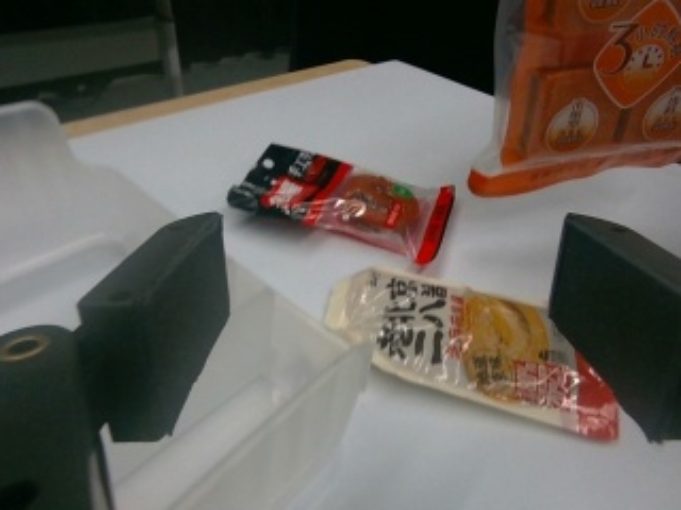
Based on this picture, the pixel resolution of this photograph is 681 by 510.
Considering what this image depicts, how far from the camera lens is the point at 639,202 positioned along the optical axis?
16.41 inches

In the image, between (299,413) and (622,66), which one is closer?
(299,413)

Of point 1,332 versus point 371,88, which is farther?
point 371,88

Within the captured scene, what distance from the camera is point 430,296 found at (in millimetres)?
272

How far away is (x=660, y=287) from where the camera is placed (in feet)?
0.244

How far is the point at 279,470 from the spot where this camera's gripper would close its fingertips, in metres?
0.079

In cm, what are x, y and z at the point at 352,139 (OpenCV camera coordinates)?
(1.2, -11.6, 46.2)

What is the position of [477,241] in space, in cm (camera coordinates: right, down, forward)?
(10.5, -1.1, 34.8)

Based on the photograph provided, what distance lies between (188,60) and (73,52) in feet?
2.521

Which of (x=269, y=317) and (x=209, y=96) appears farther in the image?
(x=209, y=96)

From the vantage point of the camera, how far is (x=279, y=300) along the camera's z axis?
209 mm

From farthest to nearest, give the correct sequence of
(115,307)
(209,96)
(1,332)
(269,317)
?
(209,96) > (1,332) > (269,317) > (115,307)

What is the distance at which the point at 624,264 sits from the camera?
3.25 inches

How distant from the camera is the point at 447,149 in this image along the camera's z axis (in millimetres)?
466

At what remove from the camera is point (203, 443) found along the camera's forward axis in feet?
0.685

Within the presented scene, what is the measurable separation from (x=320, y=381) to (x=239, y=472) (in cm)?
3.1

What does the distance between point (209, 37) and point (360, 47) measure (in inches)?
48.85

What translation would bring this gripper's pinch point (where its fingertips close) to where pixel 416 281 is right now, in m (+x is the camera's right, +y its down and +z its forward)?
(0.031, 0.010, 0.172)

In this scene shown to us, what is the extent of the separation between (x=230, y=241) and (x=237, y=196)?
1.25 inches

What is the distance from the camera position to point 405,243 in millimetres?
314

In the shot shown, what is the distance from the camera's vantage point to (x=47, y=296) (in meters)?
0.269

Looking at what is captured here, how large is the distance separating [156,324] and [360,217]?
0.253 metres

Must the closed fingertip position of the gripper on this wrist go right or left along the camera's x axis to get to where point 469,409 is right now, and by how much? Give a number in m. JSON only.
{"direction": "right", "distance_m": 0.051}

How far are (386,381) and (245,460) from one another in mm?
136

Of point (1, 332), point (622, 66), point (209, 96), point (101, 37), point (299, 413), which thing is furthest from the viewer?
point (101, 37)

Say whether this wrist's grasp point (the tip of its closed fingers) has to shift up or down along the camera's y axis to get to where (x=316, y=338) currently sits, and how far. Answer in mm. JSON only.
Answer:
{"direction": "down", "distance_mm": 30}

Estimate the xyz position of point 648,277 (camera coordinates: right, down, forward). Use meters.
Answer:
(0.053, 0.004, 0.077)
